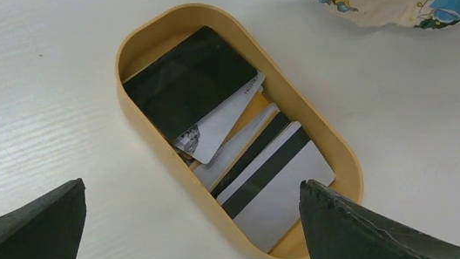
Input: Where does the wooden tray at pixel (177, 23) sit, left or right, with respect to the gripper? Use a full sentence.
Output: Relative to the gripper, the wooden tray is on the left.
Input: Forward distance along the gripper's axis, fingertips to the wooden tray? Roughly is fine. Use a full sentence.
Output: The forward distance from the fingertips along the gripper's axis to the wooden tray is 16 cm.
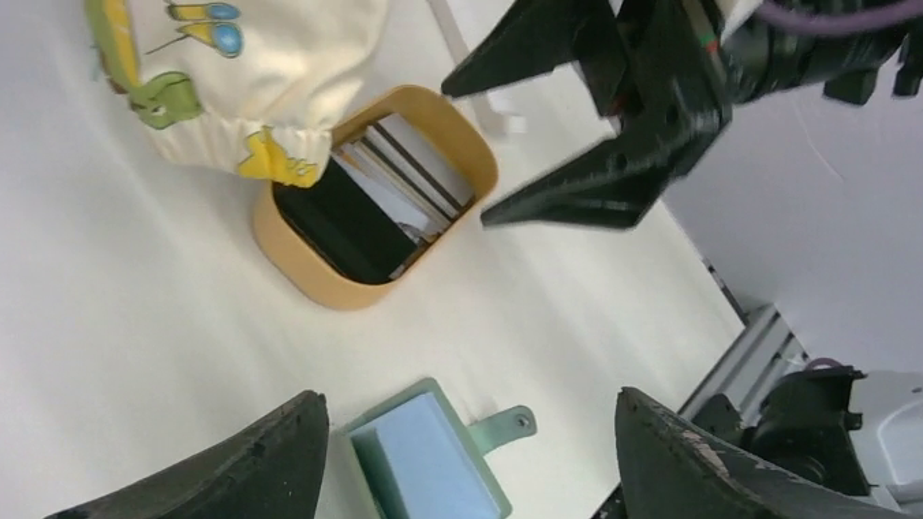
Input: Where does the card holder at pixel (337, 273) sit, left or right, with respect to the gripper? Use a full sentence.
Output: Relative to the gripper, the card holder at pixel (337, 273) is on the left.
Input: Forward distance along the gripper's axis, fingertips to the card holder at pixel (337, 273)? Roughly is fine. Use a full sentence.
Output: The forward distance from the fingertips along the gripper's axis to the card holder at pixel (337, 273) is 17 cm.
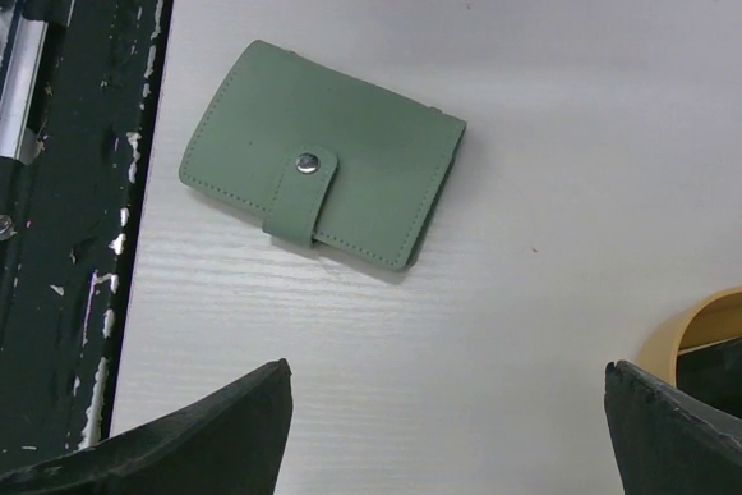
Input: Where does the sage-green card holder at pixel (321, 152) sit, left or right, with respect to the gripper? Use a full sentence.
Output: Relative to the gripper, the sage-green card holder is on the left.
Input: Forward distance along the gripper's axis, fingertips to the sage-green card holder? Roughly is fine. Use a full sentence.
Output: The forward distance from the fingertips along the gripper's axis to the sage-green card holder is 12 cm.
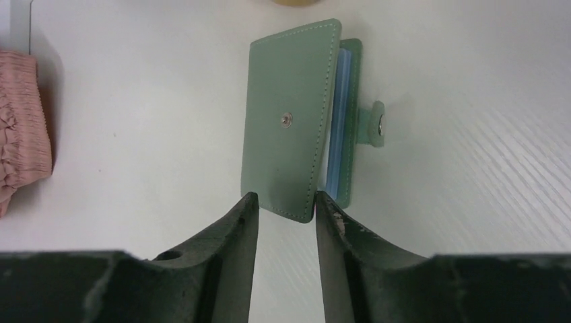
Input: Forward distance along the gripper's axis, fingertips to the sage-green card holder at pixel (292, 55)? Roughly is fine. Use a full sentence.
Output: The forward distance from the fingertips along the gripper's axis to the sage-green card holder is 6 cm.
